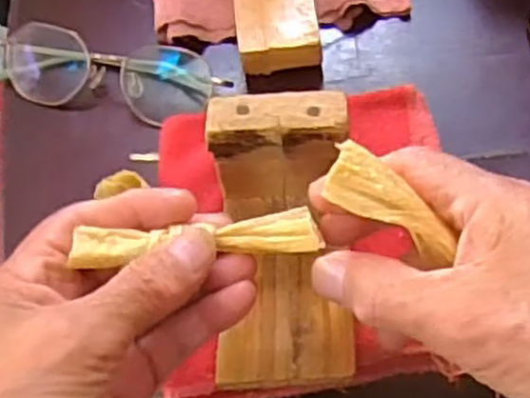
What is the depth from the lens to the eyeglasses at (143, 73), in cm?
42.8
